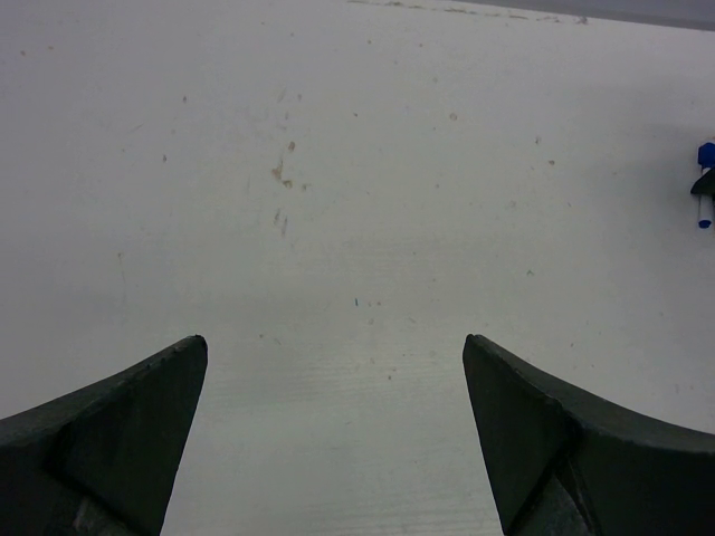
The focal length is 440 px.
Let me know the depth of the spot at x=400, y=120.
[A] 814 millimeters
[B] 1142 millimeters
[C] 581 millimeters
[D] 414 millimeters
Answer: D
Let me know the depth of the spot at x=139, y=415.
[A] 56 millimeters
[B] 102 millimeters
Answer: B
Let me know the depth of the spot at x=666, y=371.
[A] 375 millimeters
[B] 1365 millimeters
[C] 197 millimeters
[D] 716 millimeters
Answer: A
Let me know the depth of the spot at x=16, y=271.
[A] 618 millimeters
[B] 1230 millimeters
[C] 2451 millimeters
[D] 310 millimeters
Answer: D
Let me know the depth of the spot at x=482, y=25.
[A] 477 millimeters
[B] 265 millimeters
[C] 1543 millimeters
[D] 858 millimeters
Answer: A
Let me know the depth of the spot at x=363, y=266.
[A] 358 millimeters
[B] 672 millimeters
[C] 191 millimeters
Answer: A
